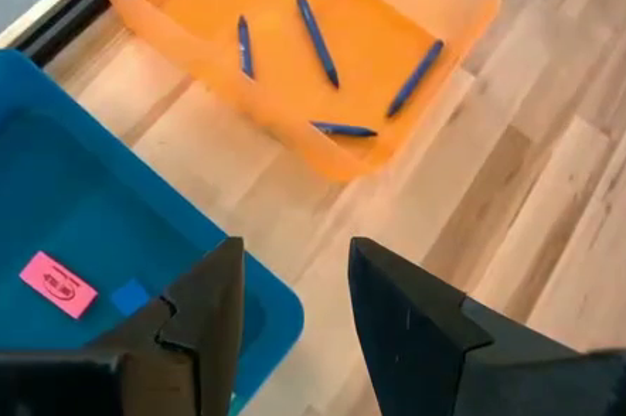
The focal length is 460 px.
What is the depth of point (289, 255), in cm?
33.4
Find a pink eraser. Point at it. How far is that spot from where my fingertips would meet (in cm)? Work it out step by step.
Where the fingertips would meet: pixel (304, 261), depth ≈ 11.0 cm
Pink eraser: pixel (58, 285), depth ≈ 30.0 cm
Forward = object depth - fingertip depth = 30.0 - 11.0 = 19.0 cm
Right of the fingertips ≈ -14.4 cm
Down from the fingertips ≈ 4.9 cm
Distance = sqrt(forward^2 + right^2 + down^2) = sqrt(19.0^2 + (-14.4)^2 + 4.9^2) = 24.3 cm
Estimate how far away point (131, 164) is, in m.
0.292
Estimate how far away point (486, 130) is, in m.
0.382
